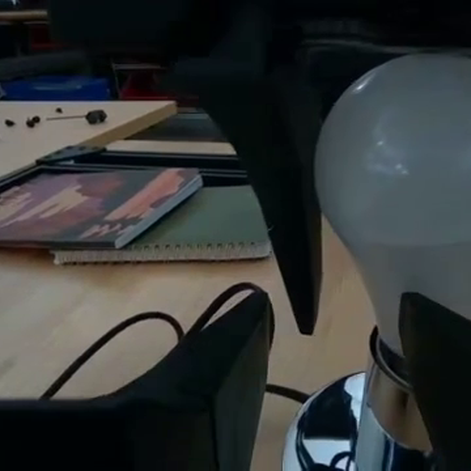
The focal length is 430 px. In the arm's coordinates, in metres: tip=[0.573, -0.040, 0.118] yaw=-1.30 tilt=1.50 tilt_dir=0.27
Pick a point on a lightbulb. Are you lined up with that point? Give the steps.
Lightbulb: at (431, 144)
Spot straight below the gripper: (335, 312)
Gap right in the image ~ 0.018 m
Gap up in the image ~ -0.001 m
Image right, in the arm's axes = (cos(yaw), sin(yaw)) = (cos(-1.30), sin(-1.30)) = (0.267, -0.964)
Image up, in the arm's axes = (-sin(yaw), cos(yaw)) = (0.964, 0.267)
Move = gap right * image right + gap up * image up = 0.018 * (0.267, -0.964) + (-0.001) * (0.964, 0.267) = (0.004, -0.018) m
Goal = tip + move = (0.573, -0.040) + (0.004, -0.018) = (0.577, -0.058) m
Distance to move = sqrt(0.004**2 + (-0.018)**2) = 0.018 m
Lined up (within 0.02 m)? 0.018 < 0.02, so yes
